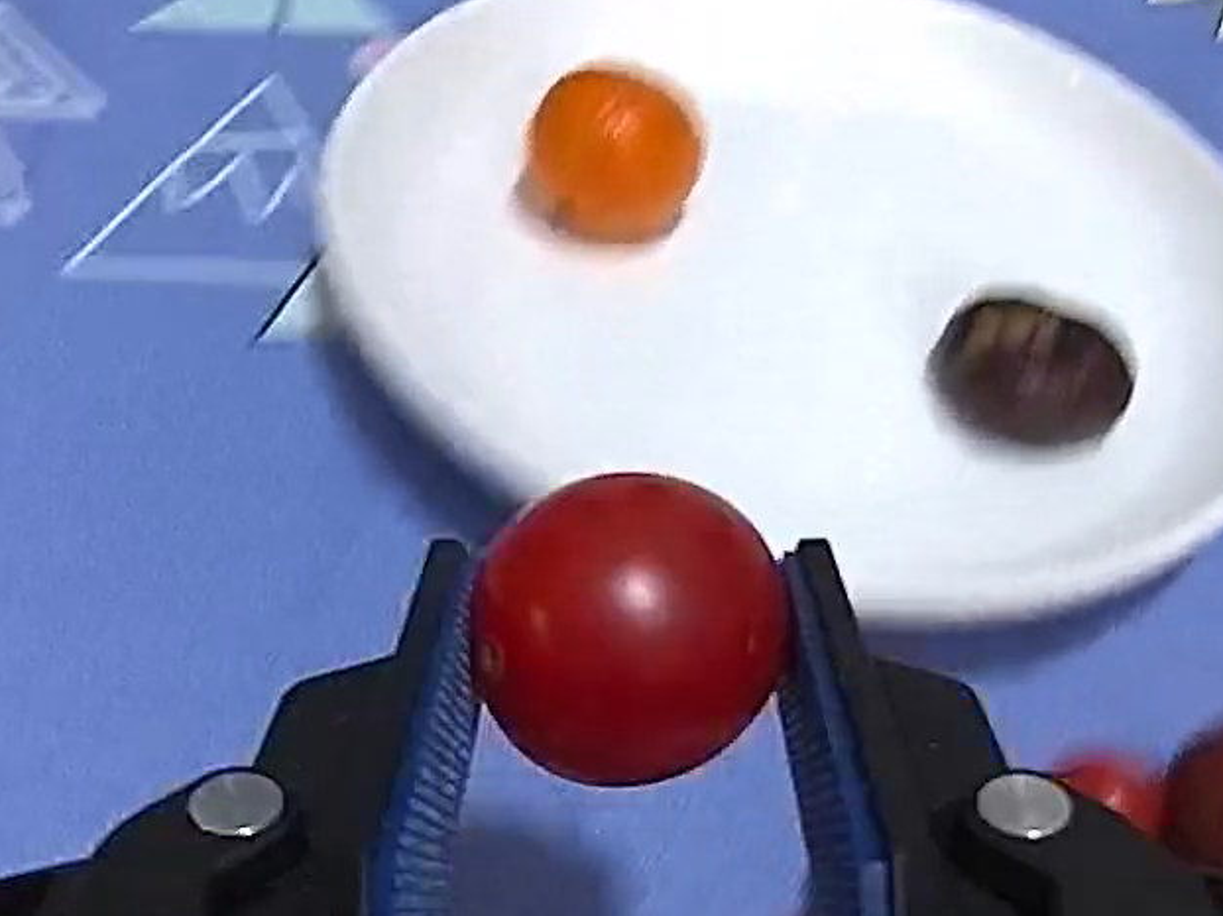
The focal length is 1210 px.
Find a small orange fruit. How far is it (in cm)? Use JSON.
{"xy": [616, 152], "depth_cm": 29.9}
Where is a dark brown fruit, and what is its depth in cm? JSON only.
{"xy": [1033, 368], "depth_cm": 26.8}
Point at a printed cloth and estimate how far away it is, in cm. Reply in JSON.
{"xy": [16, 561], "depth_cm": 23.1}
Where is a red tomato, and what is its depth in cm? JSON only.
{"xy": [630, 629], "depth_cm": 10.5}
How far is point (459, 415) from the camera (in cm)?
23.0
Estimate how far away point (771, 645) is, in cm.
11.1
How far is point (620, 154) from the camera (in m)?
0.30
